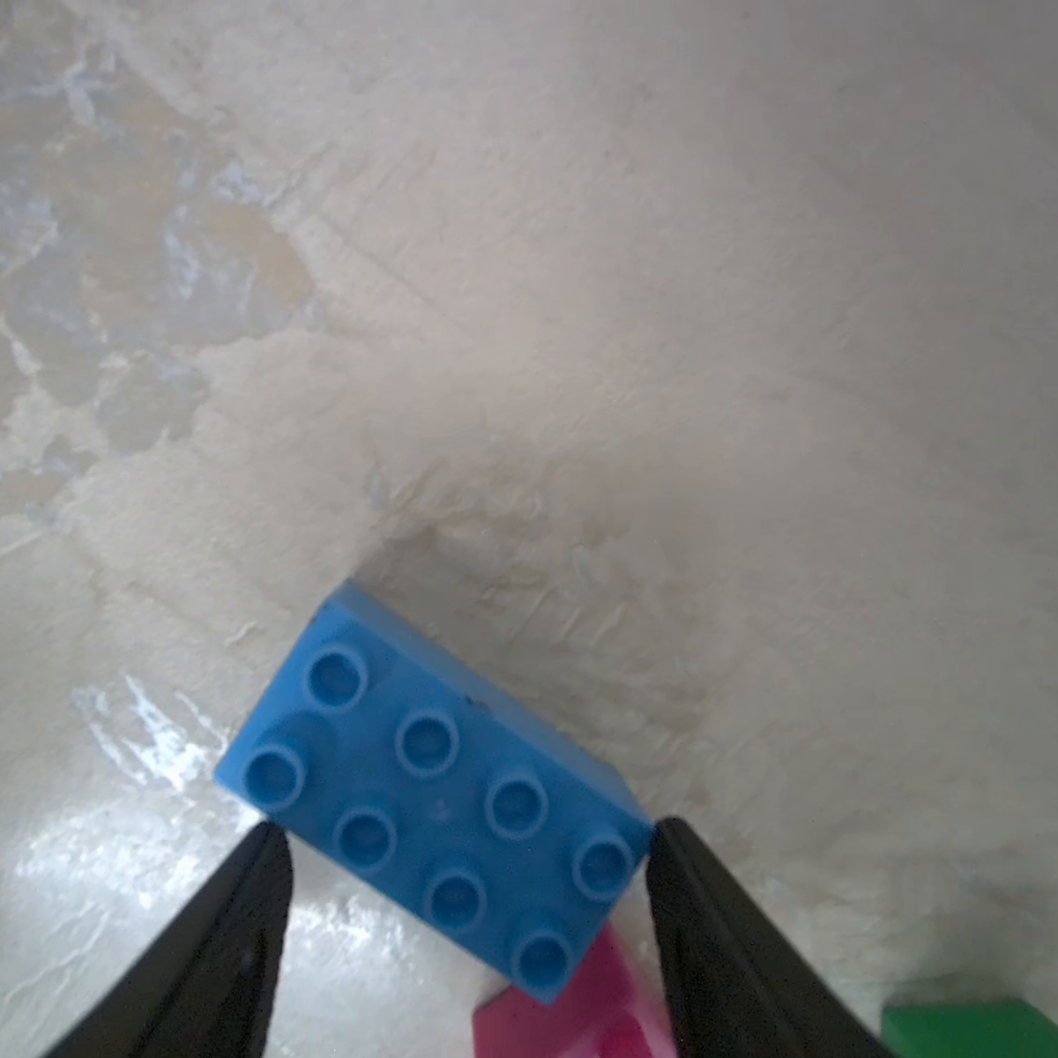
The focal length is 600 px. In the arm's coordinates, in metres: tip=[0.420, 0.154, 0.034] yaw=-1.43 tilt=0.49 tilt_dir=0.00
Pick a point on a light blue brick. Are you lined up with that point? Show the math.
Light blue brick: at (437, 805)
Where the gripper would land: (472, 863)
Offset right in the picture ≈ -0.007 m
Offset up in the picture ≈ 0.011 m
Picture right, in the arm's axes = (cos(yaw), sin(yaw)) = (cos(-1.43), sin(-1.43)) = (0.140, -0.990)
Picture up, in the arm's axes = (-sin(yaw), cos(yaw)) = (0.990, 0.140)
Move = offset right × picture right + offset up × picture up = -0.007 × (0.140, -0.990) + 0.011 × (0.990, 0.140) = (0.010, 0.008) m
Goal = tip + move = (0.420, 0.154) + (0.010, 0.008) = (0.430, 0.162) m
Length of the move = √(0.010² + 0.008²) = 0.013 m
Lined up (within 0.02 m)? 0.013 < 0.02, so yes
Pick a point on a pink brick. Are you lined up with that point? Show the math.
Pink brick: at (577, 1025)
Where the gripper would land: (472, 863)
Offset right in the picture ≈ 0.017 m
Offset up in the picture ≈ -0.027 m
Picture right, in the arm's axes = (cos(yaw), sin(yaw)) = (cos(-1.43), sin(-1.43)) = (0.140, -0.990)
Picture up, in the arm's axes = (-sin(yaw), cos(yaw)) = (0.990, 0.140)
Move = offset right × picture right + offset up × picture up = 0.017 × (0.140, -0.990) + (-0.027) × (0.990, 0.140) = (-0.024, -0.021) m
Goal = tip + move = (0.420, 0.154) + (-0.024, -0.021) = (0.396, 0.133) m
Length of the move = √((-0.024)² + (-0.021)²) = 0.032 m
Lined up (within 0.02 m)? 0.032 ≥ 0.02, so no
